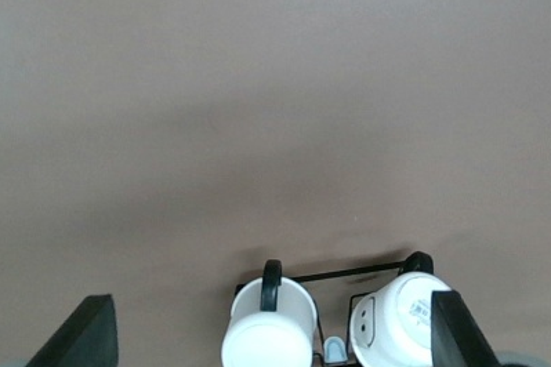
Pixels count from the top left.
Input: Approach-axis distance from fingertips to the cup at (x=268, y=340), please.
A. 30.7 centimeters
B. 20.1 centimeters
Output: A
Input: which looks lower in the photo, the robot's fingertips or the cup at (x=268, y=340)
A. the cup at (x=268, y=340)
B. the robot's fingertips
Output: A
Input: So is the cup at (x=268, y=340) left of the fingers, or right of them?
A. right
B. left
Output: B
